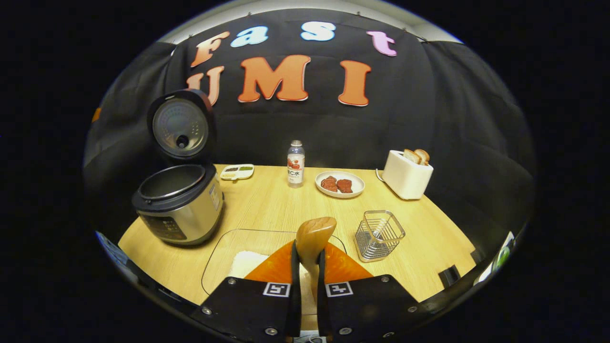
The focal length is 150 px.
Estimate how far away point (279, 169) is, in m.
0.777
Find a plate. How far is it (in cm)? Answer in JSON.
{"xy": [337, 174], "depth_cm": 68.5}
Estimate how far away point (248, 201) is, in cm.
48.5
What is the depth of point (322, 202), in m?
0.500
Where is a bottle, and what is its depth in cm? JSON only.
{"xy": [295, 151], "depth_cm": 55.2}
